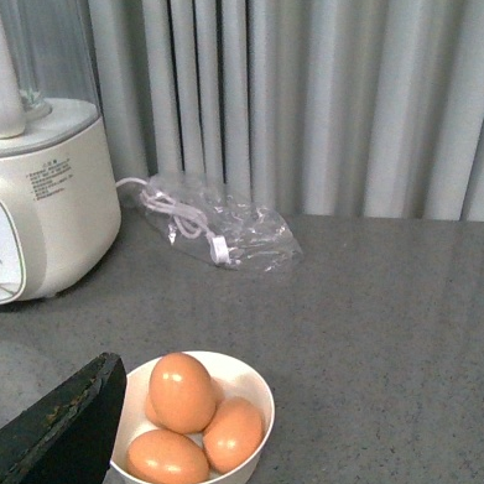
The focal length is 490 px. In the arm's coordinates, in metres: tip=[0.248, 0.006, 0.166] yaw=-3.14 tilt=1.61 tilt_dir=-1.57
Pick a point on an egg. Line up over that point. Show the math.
Egg: at (164, 457)
Spot straight below the gripper: below the image
Offset right in the image ≈ -0.083 m
Offset up in the image ≈ 0.140 m
Image right, in the arm's axes = (cos(yaw), sin(yaw)) = (cos(-3.14), sin(-3.14)) = (-1.000, -0.002)
Image up, in the arm's axes = (-sin(yaw), cos(yaw)) = (0.002, -1.000)
Move = offset right * image right + offset up * image up = -0.083 * (-1.000, -0.002) + 0.140 * (0.002, -1.000) = (0.083, -0.140) m
Goal = tip + move = (0.248, 0.006) + (0.083, -0.140) = (0.331, -0.134) m
Distance to move = sqrt(0.083^2 + (-0.140)^2) = 0.163 m
Already lined up (within 0.02 m)? 0.163 >= 0.02, so no
